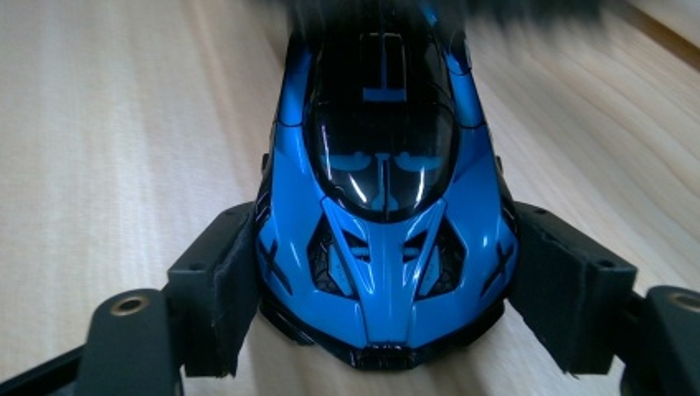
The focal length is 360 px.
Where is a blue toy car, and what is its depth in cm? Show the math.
Pixel: (387, 225)
Endpoints: (263, 185), (506, 185)
Size in pixels = 506 - 263 = 243 px
Physical size ≈ 5.7 cm
Depth = focal length * physical size / size in pixels = 360 * 5.7 / 243 = 8.4 cm
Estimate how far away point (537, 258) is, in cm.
7.5
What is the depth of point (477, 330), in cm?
7.7
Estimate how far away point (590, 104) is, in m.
0.15
